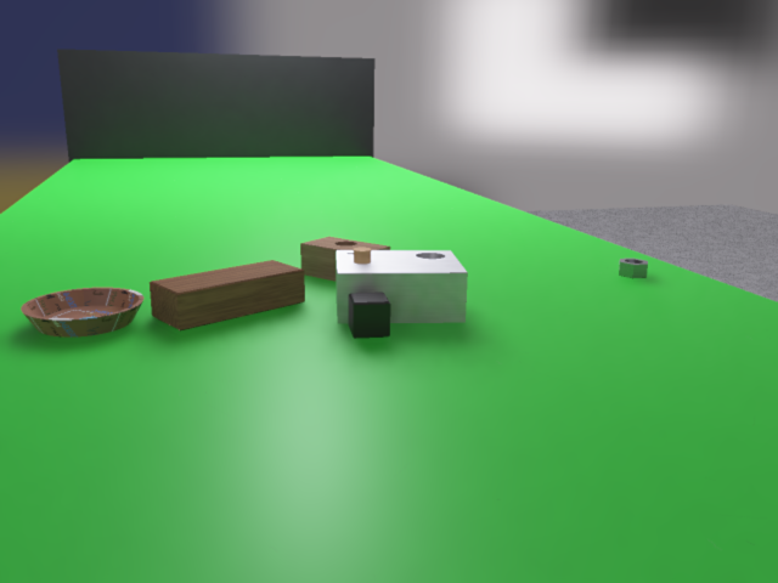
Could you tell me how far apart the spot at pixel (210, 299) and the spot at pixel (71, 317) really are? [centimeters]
10 cm.

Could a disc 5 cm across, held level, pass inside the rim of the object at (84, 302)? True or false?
True.

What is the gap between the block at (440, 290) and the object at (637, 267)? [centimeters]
19 cm.

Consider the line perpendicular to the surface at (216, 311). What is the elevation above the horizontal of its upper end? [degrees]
0 degrees.

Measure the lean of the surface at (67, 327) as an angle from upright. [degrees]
29 degrees.

